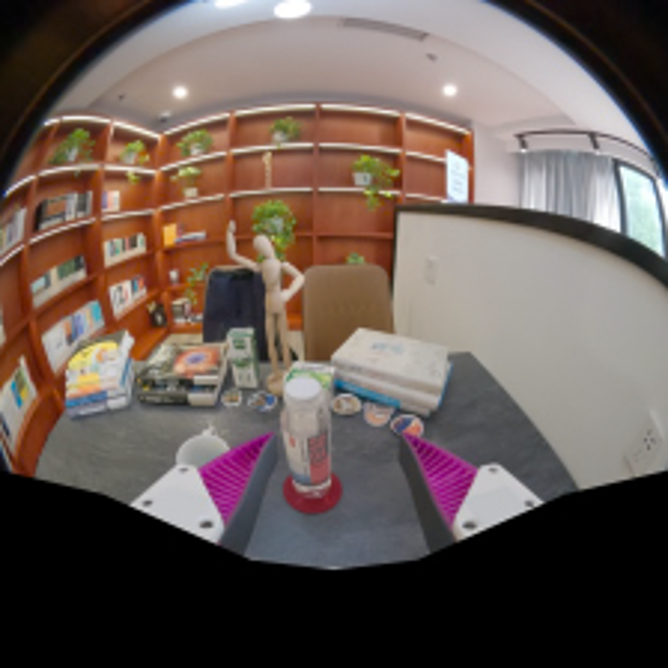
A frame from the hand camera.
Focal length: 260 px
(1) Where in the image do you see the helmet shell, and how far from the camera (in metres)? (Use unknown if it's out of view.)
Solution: unknown
(2) Give me the depth of the white panel at x=553, y=314. Measure in metres. Number only. (Use unknown if it's out of view.)
Solution: 0.372
